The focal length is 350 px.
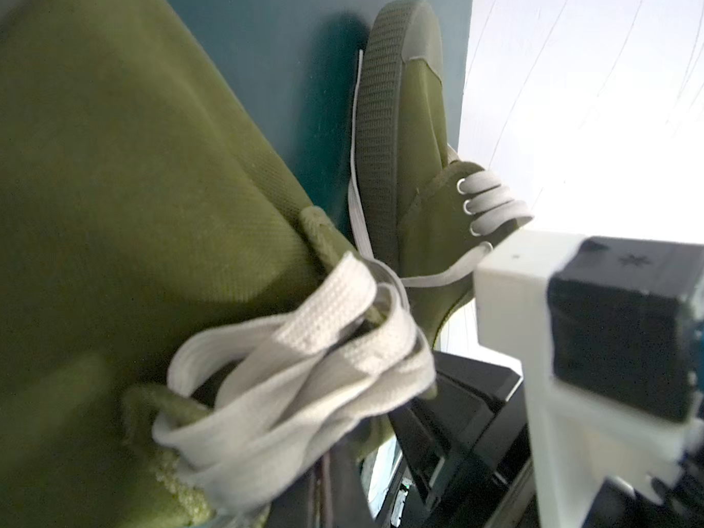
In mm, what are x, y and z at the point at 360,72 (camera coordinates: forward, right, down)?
(212, 4, -113)

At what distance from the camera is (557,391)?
0.332 ft

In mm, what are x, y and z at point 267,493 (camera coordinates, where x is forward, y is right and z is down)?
(70, -17, 42)

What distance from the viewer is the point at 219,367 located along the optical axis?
8.5cm

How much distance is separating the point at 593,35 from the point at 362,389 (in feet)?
2.090

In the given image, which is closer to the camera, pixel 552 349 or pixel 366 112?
pixel 552 349

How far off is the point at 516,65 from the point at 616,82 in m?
0.131

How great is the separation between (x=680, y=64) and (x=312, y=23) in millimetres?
570

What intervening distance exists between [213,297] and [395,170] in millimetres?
144

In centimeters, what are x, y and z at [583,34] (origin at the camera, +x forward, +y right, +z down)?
(51.5, 32.8, -31.0)

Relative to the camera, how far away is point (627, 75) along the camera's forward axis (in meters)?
0.508

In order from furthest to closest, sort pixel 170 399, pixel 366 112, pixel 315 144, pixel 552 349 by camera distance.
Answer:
pixel 366 112, pixel 315 144, pixel 552 349, pixel 170 399

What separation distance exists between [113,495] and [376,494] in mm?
353

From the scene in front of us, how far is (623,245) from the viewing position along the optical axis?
9.9cm

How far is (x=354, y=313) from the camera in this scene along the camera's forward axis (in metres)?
0.088

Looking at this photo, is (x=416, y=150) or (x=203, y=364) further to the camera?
(x=416, y=150)

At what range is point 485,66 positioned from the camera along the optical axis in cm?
56.8

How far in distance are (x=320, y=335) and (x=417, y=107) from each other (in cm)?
15.9

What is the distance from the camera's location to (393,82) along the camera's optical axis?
0.194 meters

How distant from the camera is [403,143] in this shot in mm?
200

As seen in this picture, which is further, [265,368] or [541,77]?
[541,77]

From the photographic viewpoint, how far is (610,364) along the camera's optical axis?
92 mm

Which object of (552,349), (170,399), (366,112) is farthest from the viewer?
(366,112)
